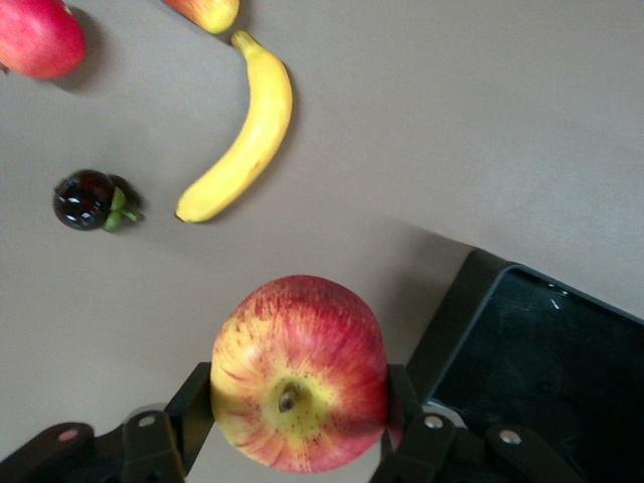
Operator: The box at (524,353) from point (363,121), distance? Tell me briefly.
Robot: The 3D distance between the box at (524,353) and point (363,121) comes to 0.303 m.
Operator: What depth would a depth sensor at the camera report for point (246,262)? Tell me briefly.
Robot: Measured from the camera, point (246,262) is 0.424 m away.
Operator: From the camera, how far is the banana at (246,142)? Tell me briefly.
Robot: From where the picture was taken, the banana at (246,142) is about 0.359 m away.
Operator: Is point (380,116) nearer to the camera than point (30,415), or the other way round? Tell me briefly.
Robot: Of point (30,415) and point (380,116), the shallower in depth is point (380,116).
